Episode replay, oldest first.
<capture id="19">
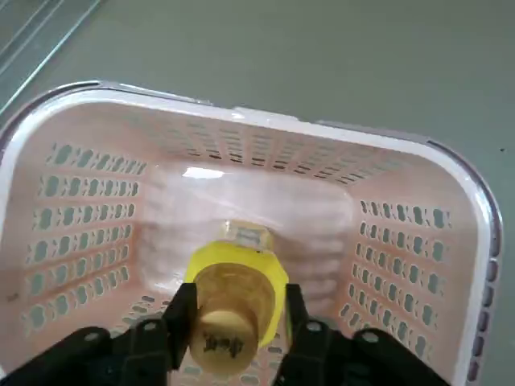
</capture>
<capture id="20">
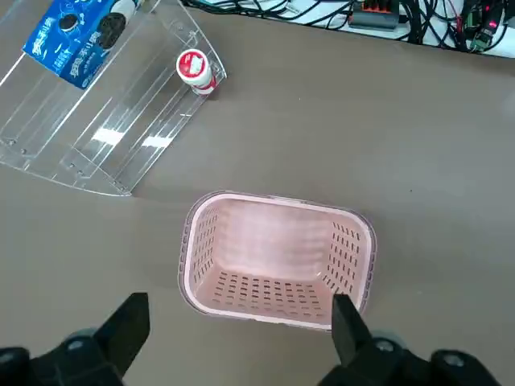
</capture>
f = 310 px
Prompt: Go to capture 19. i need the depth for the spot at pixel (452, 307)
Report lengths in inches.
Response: 8

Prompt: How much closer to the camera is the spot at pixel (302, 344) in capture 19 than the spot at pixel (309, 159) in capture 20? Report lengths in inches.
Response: 22

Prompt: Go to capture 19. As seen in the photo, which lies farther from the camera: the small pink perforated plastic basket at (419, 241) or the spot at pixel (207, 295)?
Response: small pink perforated plastic basket at (419, 241)

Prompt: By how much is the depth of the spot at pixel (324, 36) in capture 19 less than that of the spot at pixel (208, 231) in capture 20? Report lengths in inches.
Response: 9

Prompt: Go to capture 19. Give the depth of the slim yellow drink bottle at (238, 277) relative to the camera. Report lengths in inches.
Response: 6

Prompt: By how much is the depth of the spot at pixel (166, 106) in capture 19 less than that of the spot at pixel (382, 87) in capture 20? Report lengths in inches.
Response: 18

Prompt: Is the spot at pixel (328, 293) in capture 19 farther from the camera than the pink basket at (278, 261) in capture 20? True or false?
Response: False

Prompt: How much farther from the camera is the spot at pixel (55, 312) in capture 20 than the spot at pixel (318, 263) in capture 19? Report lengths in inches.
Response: 12

